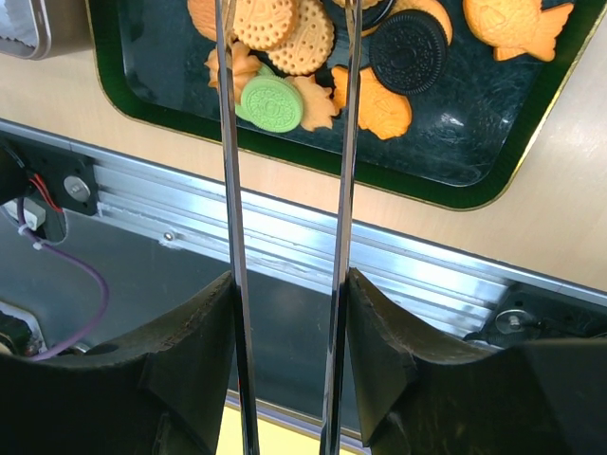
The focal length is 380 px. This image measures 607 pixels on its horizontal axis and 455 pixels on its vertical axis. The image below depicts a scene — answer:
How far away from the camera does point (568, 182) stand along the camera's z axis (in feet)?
0.847

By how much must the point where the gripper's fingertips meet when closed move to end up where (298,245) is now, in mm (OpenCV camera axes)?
(-1, -4, 205)

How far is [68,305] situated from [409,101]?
52.2 cm

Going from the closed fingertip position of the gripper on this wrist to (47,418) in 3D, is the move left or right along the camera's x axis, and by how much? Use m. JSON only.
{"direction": "left", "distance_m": 0.026}

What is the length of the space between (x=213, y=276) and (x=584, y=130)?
1.135ft

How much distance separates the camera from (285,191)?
327 millimetres

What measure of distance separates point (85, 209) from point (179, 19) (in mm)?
236

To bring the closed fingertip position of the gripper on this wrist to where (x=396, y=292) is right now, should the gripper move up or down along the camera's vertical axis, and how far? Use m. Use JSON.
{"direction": "down", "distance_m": 0.039}

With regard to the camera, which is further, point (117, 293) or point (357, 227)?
point (117, 293)

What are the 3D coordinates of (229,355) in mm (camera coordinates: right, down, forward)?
(-26, 43, 127)

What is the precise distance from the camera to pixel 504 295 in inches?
12.80

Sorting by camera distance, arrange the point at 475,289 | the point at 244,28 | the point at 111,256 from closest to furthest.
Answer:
the point at 244,28
the point at 475,289
the point at 111,256

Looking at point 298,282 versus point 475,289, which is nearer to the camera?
point 475,289

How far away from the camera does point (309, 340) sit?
0.420 metres

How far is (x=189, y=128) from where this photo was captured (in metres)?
0.299

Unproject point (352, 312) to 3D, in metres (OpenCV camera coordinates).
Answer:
(0.016, 0.027, 0.125)

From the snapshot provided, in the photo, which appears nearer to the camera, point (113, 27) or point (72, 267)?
point (113, 27)

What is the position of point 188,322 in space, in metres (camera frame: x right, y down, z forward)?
(-0.029, 0.023, 0.092)

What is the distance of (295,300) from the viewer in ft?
1.287

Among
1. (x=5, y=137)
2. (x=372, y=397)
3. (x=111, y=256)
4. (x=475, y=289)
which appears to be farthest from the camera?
(x=111, y=256)

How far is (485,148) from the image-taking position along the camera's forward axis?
10.19 inches

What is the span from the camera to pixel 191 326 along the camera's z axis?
0.090 metres

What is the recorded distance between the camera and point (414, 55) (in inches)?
8.28

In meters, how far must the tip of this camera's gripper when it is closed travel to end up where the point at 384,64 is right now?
0.151

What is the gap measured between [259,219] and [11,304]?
0.475 m

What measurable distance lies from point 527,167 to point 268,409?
0.382 meters

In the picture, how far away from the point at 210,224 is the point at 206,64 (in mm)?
154
